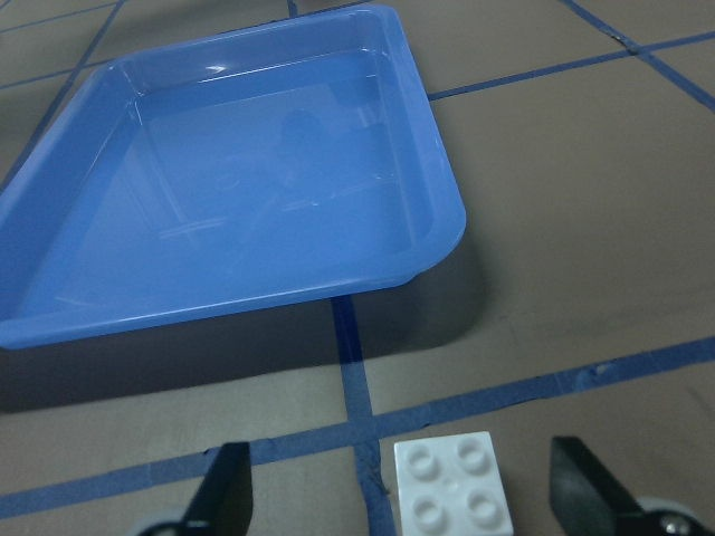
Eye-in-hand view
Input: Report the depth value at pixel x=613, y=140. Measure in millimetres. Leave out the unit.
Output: 301
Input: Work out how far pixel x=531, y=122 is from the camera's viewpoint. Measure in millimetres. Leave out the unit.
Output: 330
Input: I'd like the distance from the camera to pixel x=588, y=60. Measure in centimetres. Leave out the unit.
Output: 37.5
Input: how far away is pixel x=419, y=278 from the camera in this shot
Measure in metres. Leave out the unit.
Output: 0.249
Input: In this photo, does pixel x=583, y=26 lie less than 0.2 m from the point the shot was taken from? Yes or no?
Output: no
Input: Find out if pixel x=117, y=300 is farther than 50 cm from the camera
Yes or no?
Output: no
